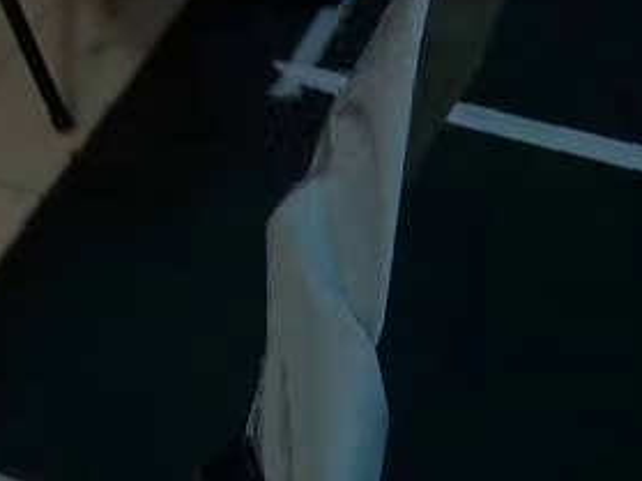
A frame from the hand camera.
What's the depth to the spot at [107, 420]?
The camera is 89.5 centimeters from the spot at [107, 420].

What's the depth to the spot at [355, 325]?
The camera is 8.1 centimeters from the spot at [355, 325].

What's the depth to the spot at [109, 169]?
The camera is 110.4 centimeters from the spot at [109, 169].

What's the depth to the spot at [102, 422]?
The camera is 89.4 centimeters from the spot at [102, 422].

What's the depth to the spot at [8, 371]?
The camera is 92.8 centimeters from the spot at [8, 371].

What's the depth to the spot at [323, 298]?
The camera is 8.3 centimeters from the spot at [323, 298].

